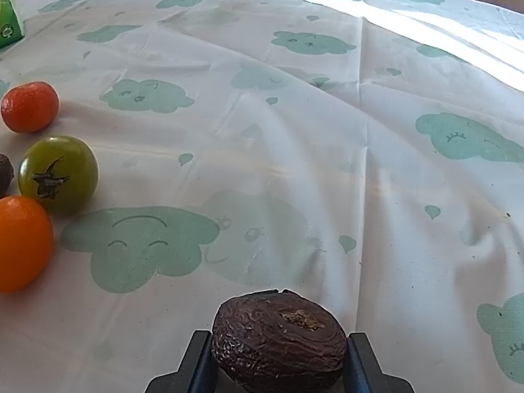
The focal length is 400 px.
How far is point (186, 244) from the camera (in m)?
0.158
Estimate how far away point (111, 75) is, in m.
0.253
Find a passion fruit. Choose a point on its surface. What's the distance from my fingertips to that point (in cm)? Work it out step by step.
Where the fingertips would meet: at (281, 349), depth: about 12.9 cm
Passion fruit: at (279, 352), depth: about 10.3 cm
Forward = object depth - fingertip depth = 10.3 - 12.9 = -2.6 cm
Right of the fingertips: about -0.1 cm
Down from the fingertips: about -0.7 cm
Straight-line distance = sqrt(forward^2 + right^2 + down^2) = sqrt((-2.6)^2 + (-0.1)^2 + (-0.7)^2) = 2.7 cm
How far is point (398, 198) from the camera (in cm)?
17.4
